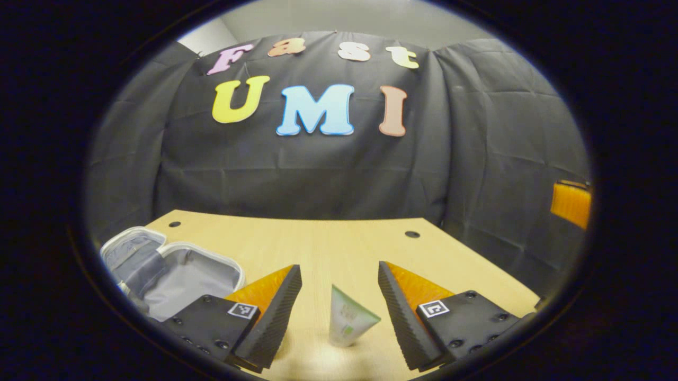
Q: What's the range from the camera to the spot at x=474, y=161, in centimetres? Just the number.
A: 71.4
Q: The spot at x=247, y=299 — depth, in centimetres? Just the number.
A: 7.1
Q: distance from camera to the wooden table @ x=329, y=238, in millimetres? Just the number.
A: 540
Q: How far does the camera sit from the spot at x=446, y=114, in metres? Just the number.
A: 0.837
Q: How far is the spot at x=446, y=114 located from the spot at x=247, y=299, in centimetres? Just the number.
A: 129.0
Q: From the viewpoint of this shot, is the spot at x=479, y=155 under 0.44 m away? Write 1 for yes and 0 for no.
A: 0
